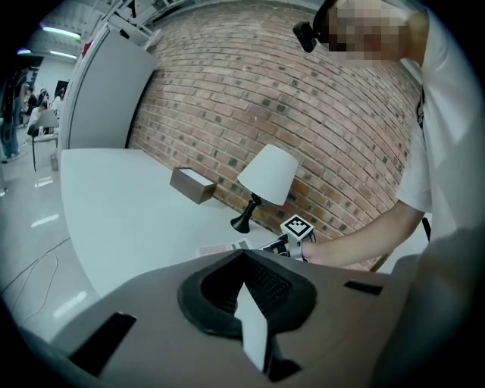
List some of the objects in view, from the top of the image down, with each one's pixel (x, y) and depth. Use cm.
- white table lamp: [269, 176], 36.9 cm
- brown tissue box: [196, 187], 48.2 cm

